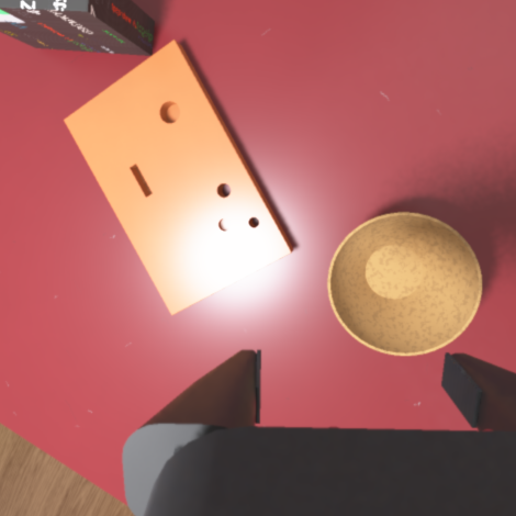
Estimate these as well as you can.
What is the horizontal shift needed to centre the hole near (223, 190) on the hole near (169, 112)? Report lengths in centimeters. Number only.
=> 8
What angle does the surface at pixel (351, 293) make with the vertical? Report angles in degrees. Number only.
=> 34
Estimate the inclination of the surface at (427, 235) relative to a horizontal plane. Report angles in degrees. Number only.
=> 58
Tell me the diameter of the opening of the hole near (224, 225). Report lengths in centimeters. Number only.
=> 1
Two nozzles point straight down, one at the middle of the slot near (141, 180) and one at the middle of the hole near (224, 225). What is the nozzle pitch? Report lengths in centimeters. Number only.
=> 8
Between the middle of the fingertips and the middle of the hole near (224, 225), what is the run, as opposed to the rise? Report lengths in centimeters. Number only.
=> 10
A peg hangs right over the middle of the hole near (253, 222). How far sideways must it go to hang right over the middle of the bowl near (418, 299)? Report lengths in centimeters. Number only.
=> 11
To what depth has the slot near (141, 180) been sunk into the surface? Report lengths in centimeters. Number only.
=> 1
